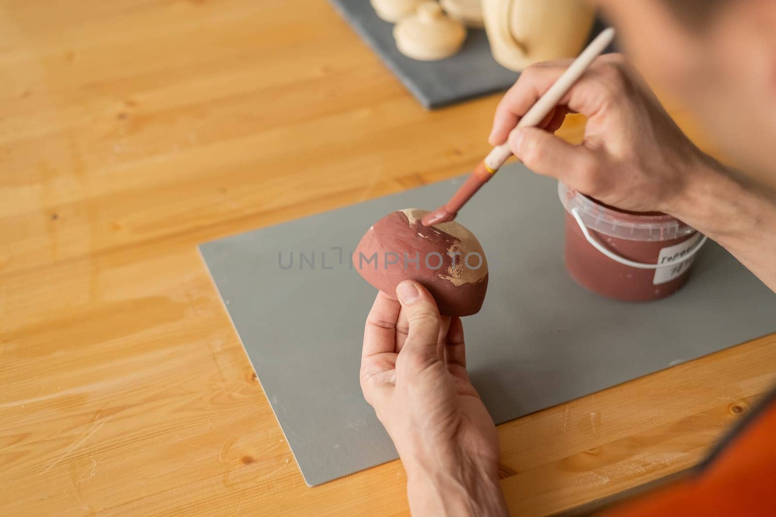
Question: how long the paintbrush @ (525, 122) in real life
Use millimeters. No need to be exact.
Answer: 169

Question: From the image, estimate how long the plastic container of glaze really is. Use millimeters. No need to be exact.
Answer: 91

